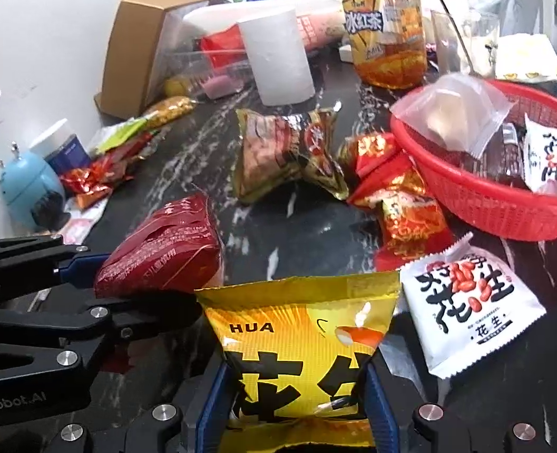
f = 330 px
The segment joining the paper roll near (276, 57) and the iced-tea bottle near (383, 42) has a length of 13.3 centimetres.
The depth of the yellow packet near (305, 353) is 9.2 centimetres.
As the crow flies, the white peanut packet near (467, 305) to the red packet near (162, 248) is 13.3 centimetres.
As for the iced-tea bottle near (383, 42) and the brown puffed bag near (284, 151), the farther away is the iced-tea bottle.
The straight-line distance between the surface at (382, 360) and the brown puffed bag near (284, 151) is 17.3 centimetres.
